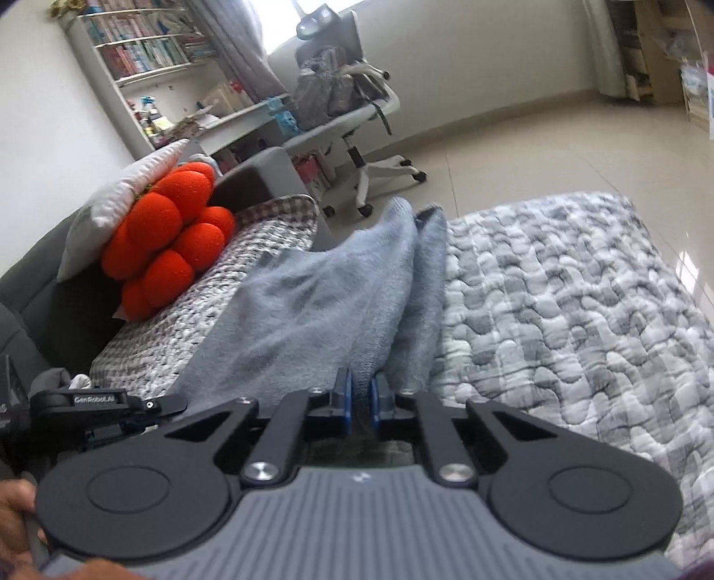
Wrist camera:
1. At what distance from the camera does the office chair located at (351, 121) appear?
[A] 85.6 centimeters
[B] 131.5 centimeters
B
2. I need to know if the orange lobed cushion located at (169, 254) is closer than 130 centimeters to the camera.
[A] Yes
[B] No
A
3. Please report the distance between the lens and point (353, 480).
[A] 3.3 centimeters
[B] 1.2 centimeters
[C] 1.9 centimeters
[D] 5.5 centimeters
D
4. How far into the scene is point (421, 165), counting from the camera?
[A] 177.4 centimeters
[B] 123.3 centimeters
A
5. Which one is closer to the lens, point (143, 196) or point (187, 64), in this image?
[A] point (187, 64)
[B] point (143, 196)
B
